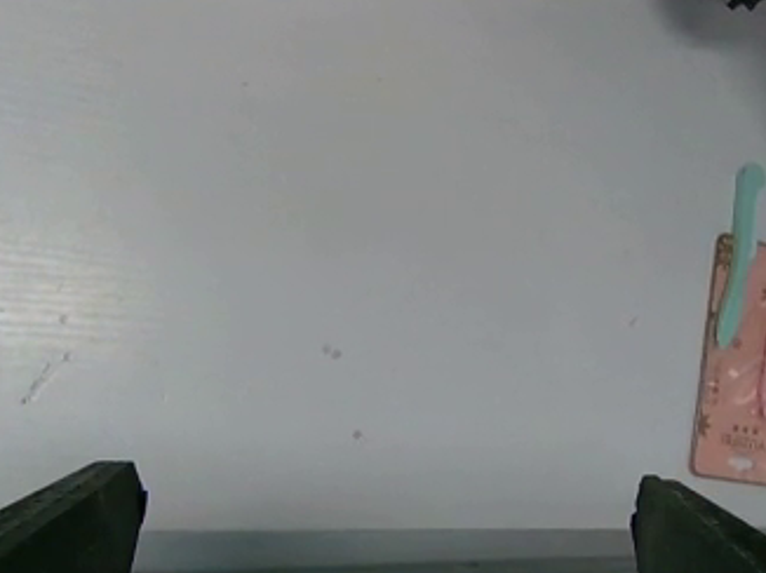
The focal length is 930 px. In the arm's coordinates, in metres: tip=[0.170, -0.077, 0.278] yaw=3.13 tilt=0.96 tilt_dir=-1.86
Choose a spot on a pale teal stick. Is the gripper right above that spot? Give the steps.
Pale teal stick: pixel (750, 179)
Where the gripper would land: (176, 435)
Offset right in the image ≈ 0.306 m
Offset up in the image ≈ 0.143 m
Image right, in the arm's axes = (cos(yaw), sin(yaw)) = (cos(3.13), sin(3.13)) = (-1.000, 0.012)
Image up, in the arm's axes = (-sin(yaw), cos(yaw)) = (-0.012, -1.000)
Move = offset right · image right + offset up · image up = 0.306 · (-1.000, 0.012) + 0.143 · (-0.012, -1.000) = (-0.308, -0.139) m
New position = tip + move = (0.170, -0.077) + (-0.308, -0.139) = (-0.138, -0.216) m
Distance to move = √((-0.308)² + (-0.139)²) = 0.338 m
Lined up (within 0.02 m)? 0.338 ≥ 0.02, so no
